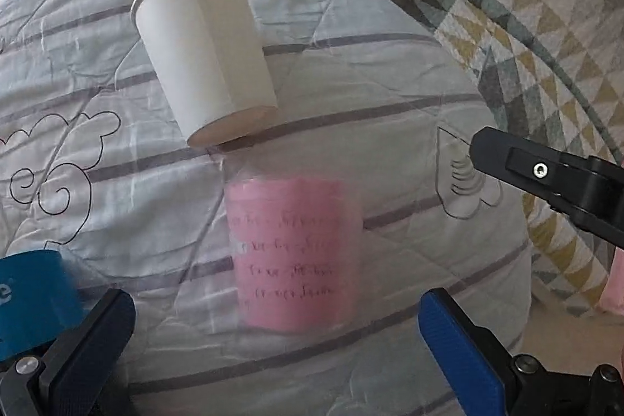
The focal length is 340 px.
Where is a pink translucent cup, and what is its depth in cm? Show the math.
Position in the image: (296, 231)
Edge pixels: (292, 177), (297, 332)
Size in the image = √((297 − 292)² + (332 − 177)²) = 155 px
Actual size ≈ 6.6 cm
Distance = focal length × actual size ÷ size in the image = 340 × 6.6 ÷ 155 = 14.5 cm
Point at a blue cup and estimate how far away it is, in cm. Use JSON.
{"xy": [19, 299], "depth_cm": 11.2}
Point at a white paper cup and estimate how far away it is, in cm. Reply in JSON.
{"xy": [193, 17], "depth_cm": 15.2}
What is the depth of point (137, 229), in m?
0.18
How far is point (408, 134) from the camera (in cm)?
21.8
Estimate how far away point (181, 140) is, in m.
0.20
